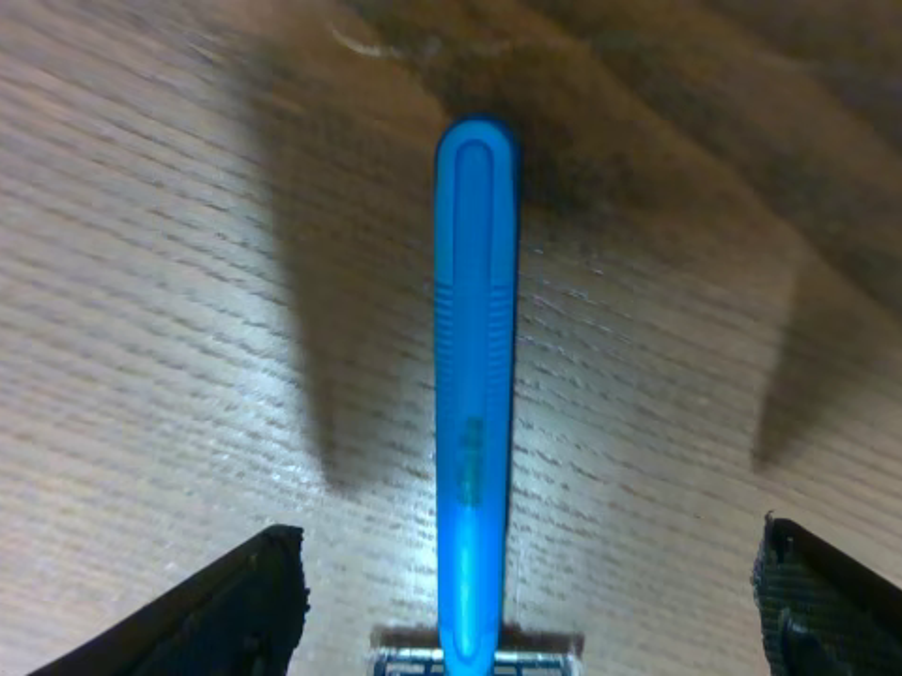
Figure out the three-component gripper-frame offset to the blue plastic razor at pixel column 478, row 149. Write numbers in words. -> left zero centimetres / up six centimetres / forward one centimetre
